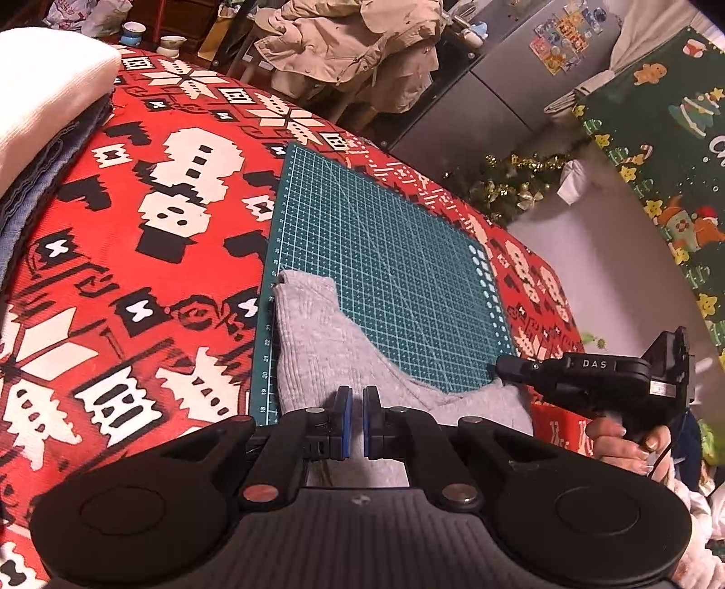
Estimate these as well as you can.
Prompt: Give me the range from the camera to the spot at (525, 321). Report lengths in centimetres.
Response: Close to 42.8 cm.

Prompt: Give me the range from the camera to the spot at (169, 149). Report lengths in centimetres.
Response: Close to 20.7 cm.

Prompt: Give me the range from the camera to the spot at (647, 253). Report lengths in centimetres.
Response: Close to 87.2 cm.

